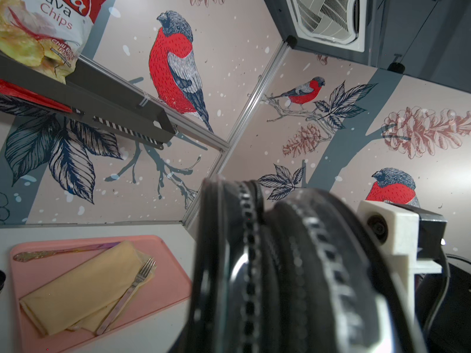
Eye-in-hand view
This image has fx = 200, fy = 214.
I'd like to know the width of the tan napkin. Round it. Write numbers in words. thirteen centimetres
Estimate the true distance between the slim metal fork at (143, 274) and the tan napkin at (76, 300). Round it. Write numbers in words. sixteen centimetres
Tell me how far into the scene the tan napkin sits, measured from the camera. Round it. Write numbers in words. forty-one centimetres
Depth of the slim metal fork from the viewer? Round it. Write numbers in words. fifty-six centimetres
